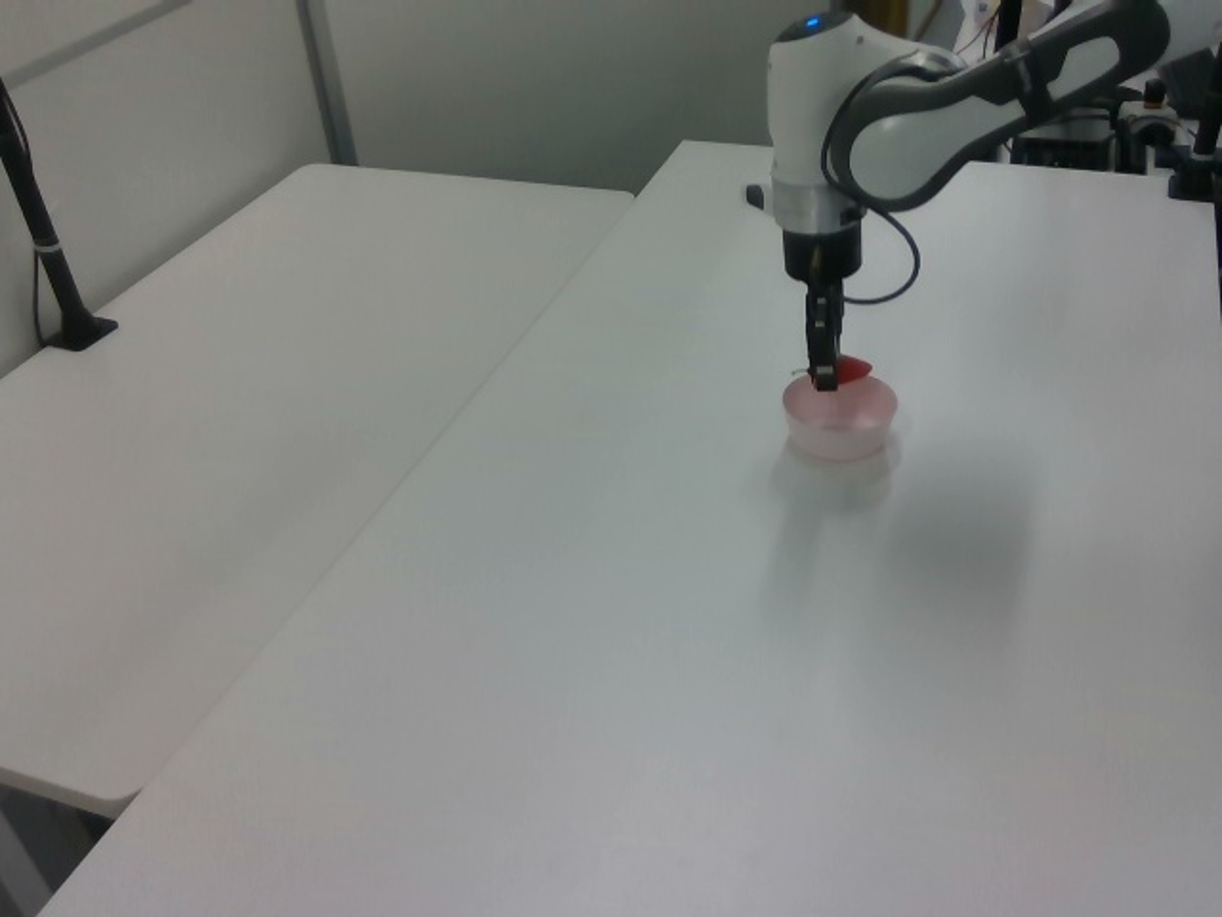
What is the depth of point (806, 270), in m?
1.10
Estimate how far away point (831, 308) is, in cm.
111.7
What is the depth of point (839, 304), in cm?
113.4
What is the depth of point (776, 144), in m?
1.05
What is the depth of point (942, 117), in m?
0.90
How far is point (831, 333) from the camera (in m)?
1.10
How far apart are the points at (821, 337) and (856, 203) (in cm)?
12.8
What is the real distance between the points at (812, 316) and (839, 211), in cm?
11.5
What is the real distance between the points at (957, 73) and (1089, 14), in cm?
14.4
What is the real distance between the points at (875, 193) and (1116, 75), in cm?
19.2
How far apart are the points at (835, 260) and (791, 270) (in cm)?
4.5
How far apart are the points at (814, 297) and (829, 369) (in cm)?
8.5
